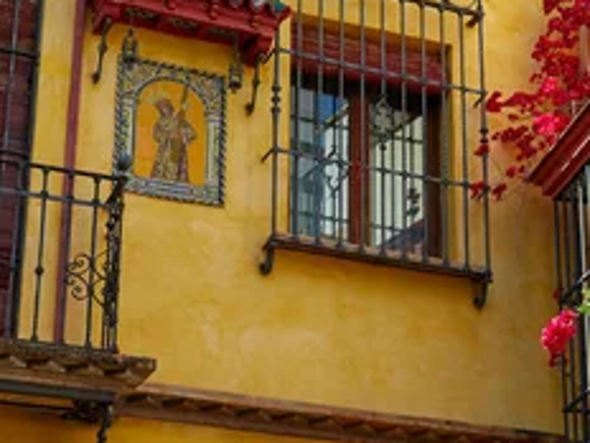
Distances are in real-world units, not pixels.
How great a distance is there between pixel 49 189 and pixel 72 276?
1.60 ft

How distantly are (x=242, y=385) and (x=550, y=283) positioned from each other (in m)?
1.99

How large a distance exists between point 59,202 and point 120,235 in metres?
0.44

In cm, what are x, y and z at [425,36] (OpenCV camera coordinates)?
(76, -107, 1014)

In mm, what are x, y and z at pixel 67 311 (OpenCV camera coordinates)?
(-1126, 451, 8704)

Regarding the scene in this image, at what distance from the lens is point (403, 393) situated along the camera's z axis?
9156 mm

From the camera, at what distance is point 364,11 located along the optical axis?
33.0ft

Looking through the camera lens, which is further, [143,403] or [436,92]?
[436,92]

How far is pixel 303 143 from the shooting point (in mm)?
9738

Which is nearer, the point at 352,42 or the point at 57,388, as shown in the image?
the point at 57,388

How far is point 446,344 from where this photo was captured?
9.36 meters

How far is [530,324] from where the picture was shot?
9.58 m

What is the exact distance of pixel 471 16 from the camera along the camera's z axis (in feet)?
33.5

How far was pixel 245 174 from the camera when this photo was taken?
9344 millimetres

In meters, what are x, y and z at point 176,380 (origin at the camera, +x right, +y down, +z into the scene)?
(-0.59, 0.80, 8.72)

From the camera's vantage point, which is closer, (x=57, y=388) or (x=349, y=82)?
(x=57, y=388)

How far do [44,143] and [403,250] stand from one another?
2.05 meters

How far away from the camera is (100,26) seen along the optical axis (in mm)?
9272

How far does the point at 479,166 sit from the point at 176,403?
7.81ft

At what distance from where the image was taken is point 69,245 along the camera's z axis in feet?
28.9

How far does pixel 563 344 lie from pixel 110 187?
8.04ft
